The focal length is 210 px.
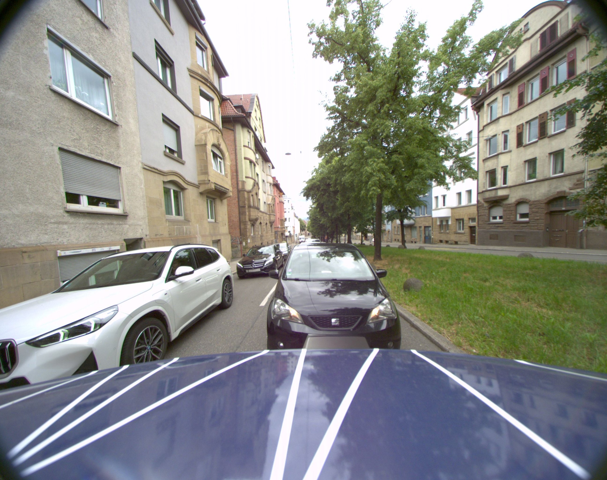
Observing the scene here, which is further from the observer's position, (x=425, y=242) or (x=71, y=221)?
(x=425, y=242)

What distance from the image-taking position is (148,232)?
29.0 ft

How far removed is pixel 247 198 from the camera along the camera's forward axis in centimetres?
2277

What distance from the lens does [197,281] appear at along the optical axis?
4003mm

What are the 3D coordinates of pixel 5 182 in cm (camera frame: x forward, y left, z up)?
(471, 661, 133)

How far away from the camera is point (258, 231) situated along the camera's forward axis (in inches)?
1067

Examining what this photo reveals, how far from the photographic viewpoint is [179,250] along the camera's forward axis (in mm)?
11342

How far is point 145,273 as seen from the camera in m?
4.22

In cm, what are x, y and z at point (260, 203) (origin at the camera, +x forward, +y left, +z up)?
(2961, 613, 541)

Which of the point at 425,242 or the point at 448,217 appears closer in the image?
the point at 448,217

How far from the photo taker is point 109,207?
7540 mm

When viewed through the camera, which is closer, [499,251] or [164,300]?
[164,300]

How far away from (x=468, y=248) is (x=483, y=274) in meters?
18.5

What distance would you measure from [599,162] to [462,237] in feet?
78.2

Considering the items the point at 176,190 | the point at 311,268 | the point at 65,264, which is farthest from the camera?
the point at 176,190

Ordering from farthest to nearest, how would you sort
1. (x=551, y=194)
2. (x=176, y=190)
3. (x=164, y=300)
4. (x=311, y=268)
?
(x=551, y=194)
(x=176, y=190)
(x=311, y=268)
(x=164, y=300)

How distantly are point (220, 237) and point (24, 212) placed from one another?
10.8 meters

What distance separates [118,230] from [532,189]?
27.3m

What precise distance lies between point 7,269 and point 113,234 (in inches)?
108

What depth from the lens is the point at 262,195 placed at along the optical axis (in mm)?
31034

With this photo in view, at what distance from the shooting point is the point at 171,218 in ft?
35.2

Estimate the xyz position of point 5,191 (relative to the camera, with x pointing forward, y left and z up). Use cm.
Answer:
(469, 658, 112)

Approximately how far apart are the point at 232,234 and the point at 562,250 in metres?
26.8
